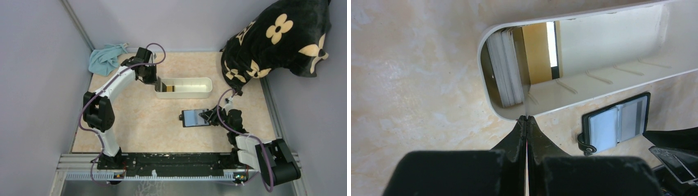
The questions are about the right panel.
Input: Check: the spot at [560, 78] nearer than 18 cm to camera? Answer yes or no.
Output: no
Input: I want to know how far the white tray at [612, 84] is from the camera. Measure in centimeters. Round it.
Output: 24 cm
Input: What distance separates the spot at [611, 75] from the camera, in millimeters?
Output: 271 mm
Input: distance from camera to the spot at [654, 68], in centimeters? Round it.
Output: 27 cm
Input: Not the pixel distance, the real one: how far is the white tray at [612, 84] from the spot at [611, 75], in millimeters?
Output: 36 mm
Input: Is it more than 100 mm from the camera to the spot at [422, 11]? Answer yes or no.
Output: yes
